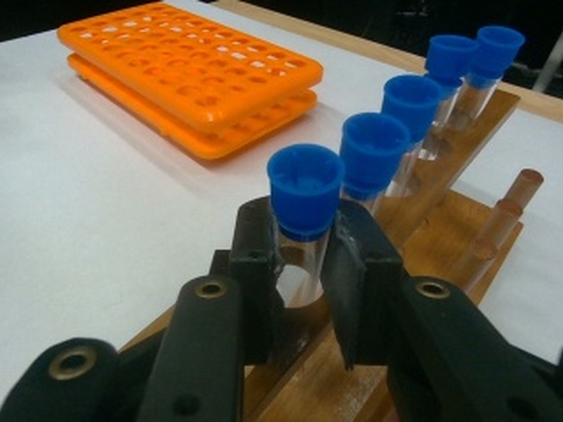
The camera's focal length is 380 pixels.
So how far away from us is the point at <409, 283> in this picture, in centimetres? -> 7.3
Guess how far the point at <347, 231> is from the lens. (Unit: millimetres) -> 83
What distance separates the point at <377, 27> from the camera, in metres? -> 1.484
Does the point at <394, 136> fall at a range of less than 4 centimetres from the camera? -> No.
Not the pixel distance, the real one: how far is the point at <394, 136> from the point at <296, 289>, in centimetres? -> 3.9
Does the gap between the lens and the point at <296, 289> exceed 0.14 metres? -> No.
